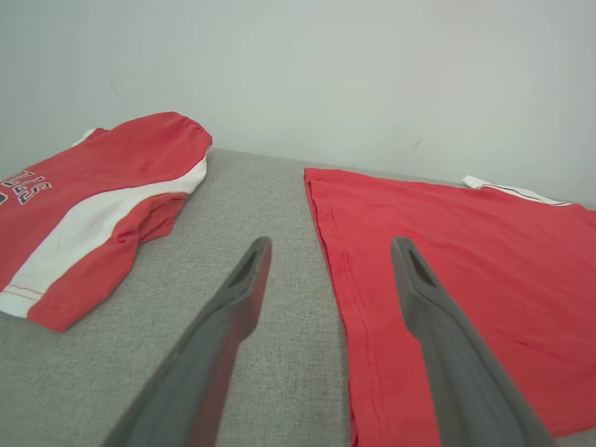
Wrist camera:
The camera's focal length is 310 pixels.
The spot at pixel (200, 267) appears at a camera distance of 23.8 cm.
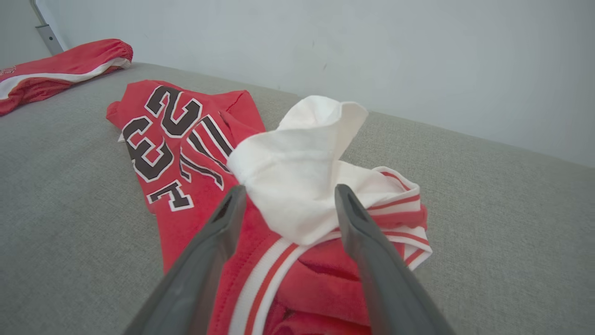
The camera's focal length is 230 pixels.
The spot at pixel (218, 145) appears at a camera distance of 16.4 cm.
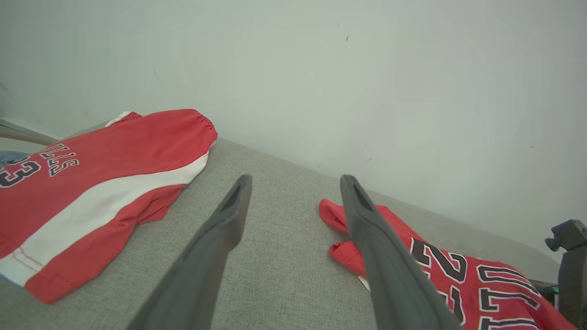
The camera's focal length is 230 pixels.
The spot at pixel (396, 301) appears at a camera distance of 5.4 cm.
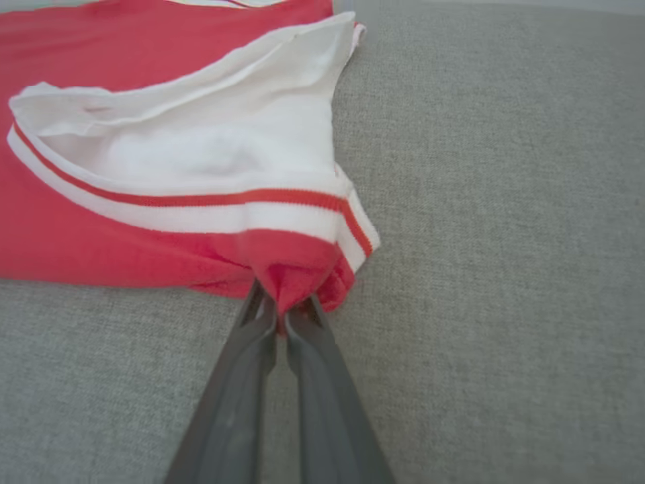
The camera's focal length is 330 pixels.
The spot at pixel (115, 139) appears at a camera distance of 13.8 cm.
